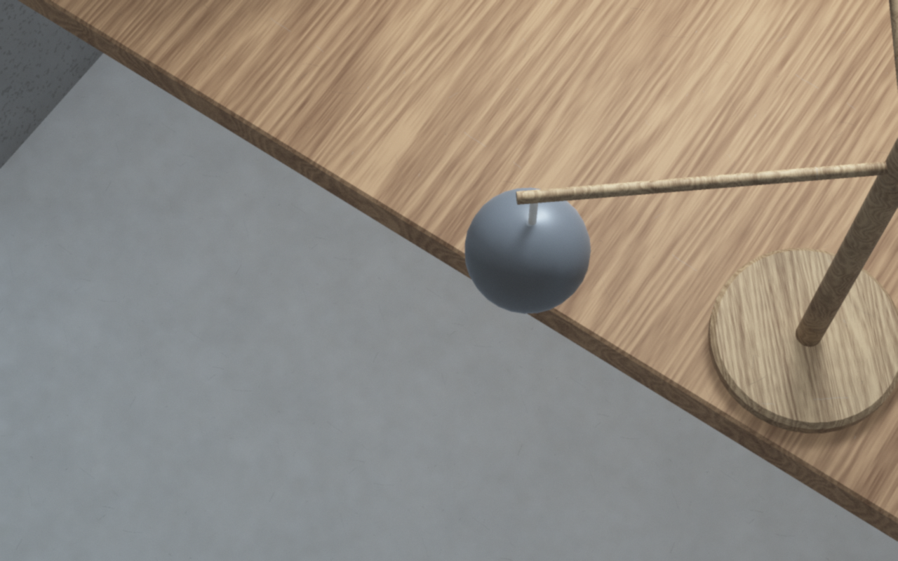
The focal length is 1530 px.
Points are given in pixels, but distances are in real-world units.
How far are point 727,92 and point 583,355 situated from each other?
78.9cm

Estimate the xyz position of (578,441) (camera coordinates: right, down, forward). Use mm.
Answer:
(143, 178, 1691)

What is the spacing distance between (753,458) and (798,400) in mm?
829

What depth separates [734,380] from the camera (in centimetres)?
87.8

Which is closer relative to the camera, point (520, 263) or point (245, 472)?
point (520, 263)

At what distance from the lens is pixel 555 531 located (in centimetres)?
165.1

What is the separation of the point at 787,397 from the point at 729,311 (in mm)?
61

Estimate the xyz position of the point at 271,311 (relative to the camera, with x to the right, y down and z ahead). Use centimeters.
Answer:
(-20.5, 3.5, 175.8)

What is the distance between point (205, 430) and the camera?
5.582 ft

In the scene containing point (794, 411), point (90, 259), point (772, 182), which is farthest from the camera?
point (90, 259)

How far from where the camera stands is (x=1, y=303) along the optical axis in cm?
176.7

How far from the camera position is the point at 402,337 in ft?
5.718

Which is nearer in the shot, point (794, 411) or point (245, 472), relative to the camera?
point (794, 411)

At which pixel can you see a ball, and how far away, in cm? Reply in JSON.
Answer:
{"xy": [527, 253], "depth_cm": 70.9}

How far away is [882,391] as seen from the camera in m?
0.874

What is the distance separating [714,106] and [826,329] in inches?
6.94

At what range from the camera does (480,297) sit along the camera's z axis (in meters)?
1.761

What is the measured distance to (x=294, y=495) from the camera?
5.481 ft
